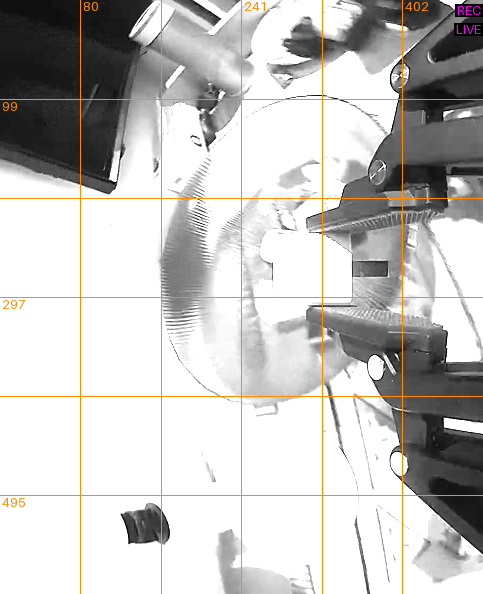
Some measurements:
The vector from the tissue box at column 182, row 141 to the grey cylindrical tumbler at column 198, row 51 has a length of 14.5 centimetres.
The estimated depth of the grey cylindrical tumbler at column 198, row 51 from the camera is 35.7 centimetres.
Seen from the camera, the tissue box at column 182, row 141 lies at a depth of 43.0 centimetres.
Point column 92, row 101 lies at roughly 29.3 centimetres from the camera.
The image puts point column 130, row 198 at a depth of 42.9 centimetres.
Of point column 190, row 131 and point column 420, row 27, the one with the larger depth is point column 190, row 131.
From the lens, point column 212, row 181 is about 34.9 centimetres away.
